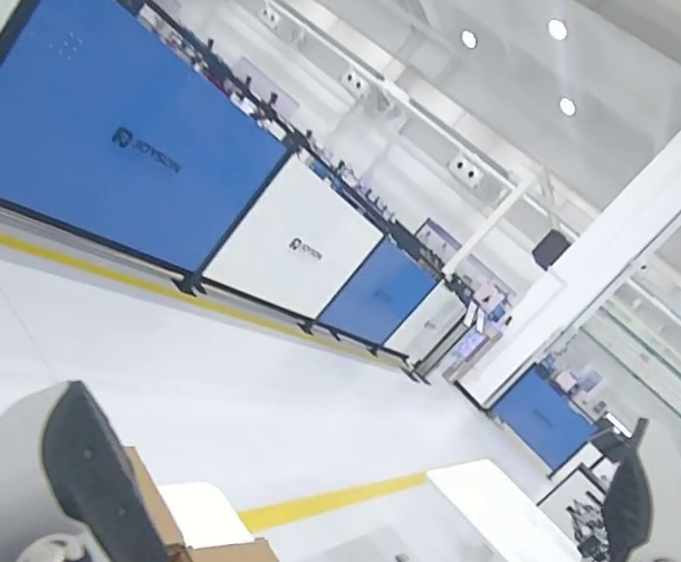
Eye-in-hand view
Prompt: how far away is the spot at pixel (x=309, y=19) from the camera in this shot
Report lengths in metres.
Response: 9.004

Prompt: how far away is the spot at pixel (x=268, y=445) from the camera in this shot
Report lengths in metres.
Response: 2.506

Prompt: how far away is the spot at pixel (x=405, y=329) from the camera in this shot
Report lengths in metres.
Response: 6.050

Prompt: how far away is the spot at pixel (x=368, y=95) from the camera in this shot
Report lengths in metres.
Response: 8.972

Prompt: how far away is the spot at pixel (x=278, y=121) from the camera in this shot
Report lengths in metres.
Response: 3.207

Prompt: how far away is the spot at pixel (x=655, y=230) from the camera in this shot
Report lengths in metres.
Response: 6.361

